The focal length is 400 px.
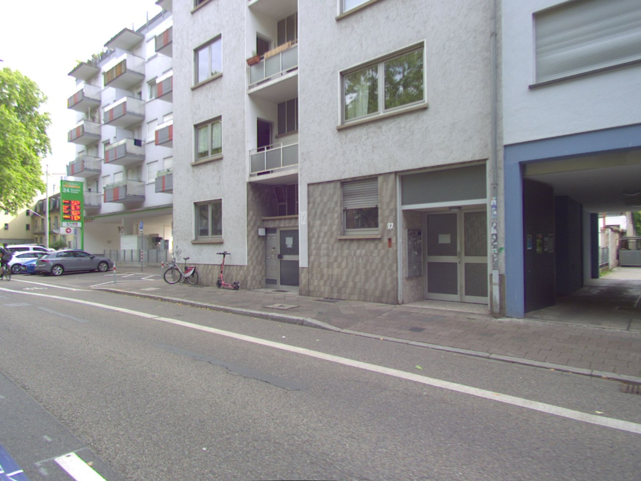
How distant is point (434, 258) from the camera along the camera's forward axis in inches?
408

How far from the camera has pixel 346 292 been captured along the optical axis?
410 inches

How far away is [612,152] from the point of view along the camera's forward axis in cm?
731

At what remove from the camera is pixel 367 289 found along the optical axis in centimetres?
1005

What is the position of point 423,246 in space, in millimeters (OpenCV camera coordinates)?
(2599, 142, 10315)

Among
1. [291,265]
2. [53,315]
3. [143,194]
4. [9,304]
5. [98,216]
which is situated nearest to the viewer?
[53,315]

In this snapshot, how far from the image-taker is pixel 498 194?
26.5 feet

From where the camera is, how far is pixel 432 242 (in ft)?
34.3

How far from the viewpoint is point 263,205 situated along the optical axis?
44.2 feet

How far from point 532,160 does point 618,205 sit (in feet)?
33.0

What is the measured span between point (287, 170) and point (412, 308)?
5.41m

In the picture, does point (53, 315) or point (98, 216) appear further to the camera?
point (98, 216)

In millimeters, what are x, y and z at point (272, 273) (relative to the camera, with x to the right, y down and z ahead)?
(-1602, 1064, 13277)

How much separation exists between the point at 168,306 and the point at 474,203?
317 inches

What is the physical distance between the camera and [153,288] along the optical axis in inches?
556

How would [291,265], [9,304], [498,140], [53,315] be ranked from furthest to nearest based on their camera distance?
[291,265], [9,304], [53,315], [498,140]

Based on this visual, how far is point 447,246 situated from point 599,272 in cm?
1231

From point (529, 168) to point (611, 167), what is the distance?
152cm

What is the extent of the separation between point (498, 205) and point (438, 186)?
1.46 meters

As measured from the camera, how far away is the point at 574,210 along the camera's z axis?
1276 centimetres

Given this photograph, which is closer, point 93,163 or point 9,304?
point 9,304

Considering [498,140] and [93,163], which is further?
[93,163]

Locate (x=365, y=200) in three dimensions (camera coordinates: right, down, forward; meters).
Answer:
(1.13, -0.99, 10.27)
